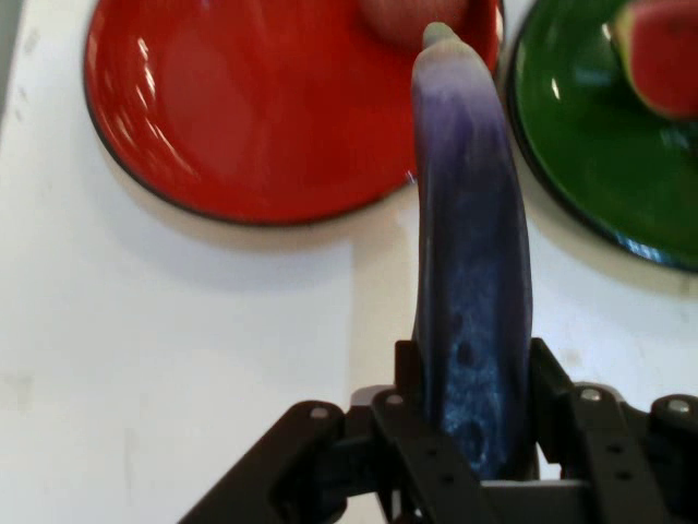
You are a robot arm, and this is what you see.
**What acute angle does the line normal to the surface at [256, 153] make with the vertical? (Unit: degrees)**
~4°

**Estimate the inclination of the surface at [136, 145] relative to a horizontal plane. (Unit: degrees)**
~56°

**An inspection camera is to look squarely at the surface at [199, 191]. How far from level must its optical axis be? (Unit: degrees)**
~40°

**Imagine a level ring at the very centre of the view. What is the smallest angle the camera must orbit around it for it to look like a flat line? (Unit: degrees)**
~72°

